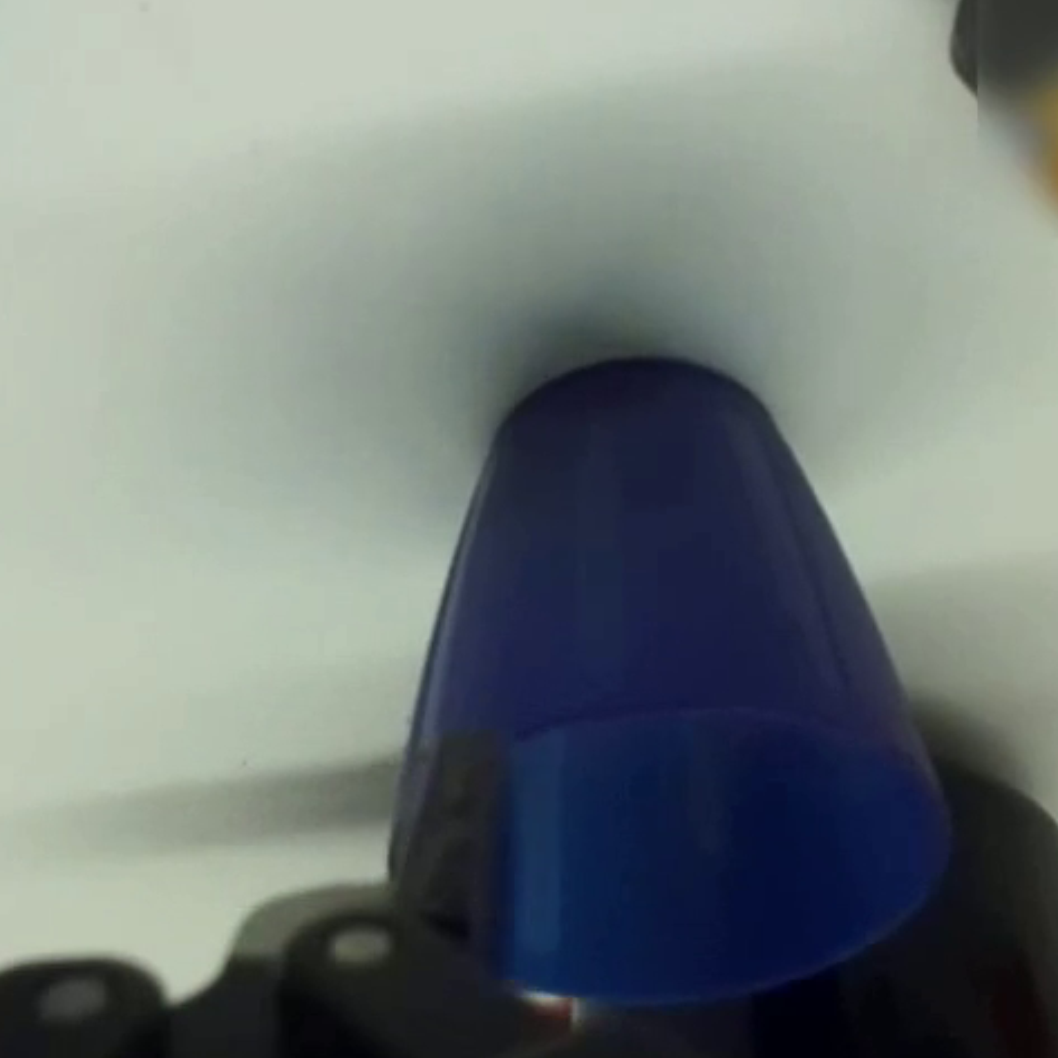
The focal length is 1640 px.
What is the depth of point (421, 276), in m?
0.25
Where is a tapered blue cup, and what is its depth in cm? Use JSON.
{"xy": [656, 638], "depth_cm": 20.8}
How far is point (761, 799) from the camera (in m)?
0.26
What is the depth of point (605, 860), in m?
0.26
